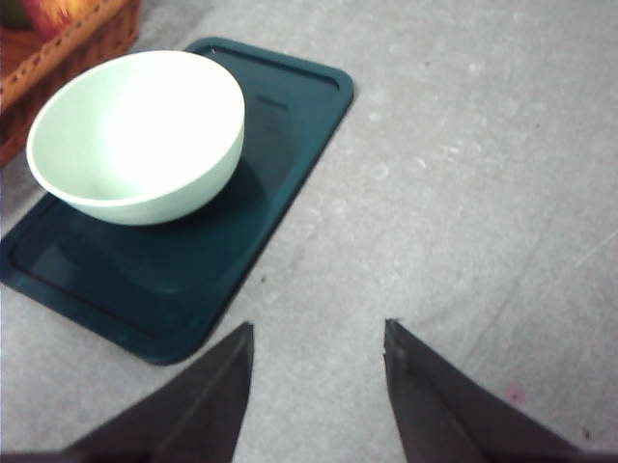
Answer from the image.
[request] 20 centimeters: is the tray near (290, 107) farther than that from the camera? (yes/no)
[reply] Yes
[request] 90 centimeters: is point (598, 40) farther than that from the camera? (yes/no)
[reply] No
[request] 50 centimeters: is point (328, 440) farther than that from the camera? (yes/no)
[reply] No
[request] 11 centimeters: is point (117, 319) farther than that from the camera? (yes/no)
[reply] Yes
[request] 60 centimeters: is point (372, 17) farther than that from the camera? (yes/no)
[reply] No
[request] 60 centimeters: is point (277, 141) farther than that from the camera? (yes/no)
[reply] No
